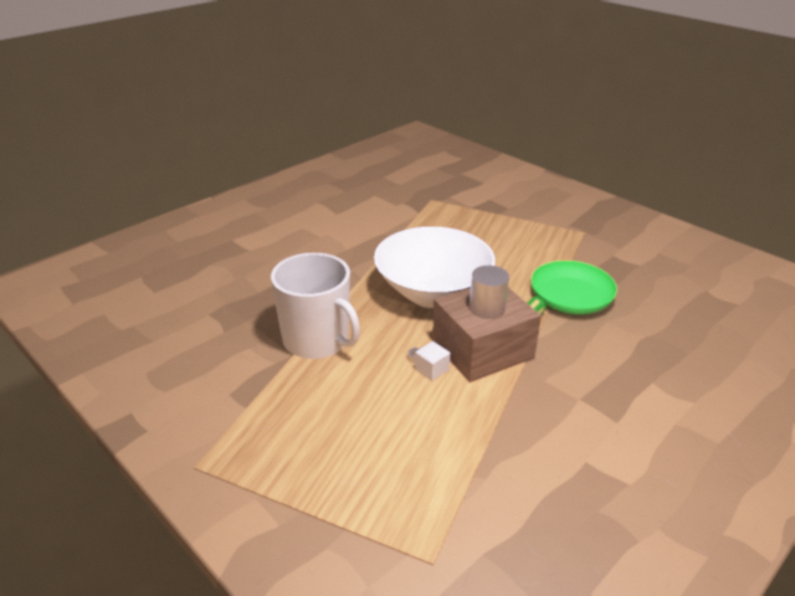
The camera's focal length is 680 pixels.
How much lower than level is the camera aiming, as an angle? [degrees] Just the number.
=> 36
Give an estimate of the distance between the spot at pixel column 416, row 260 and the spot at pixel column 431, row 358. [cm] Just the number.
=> 22.8
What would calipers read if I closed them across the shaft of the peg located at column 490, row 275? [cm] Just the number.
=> 4.6
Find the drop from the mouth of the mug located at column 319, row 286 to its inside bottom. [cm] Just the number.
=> 9.6
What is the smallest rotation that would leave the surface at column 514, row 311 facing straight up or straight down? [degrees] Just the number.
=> 0
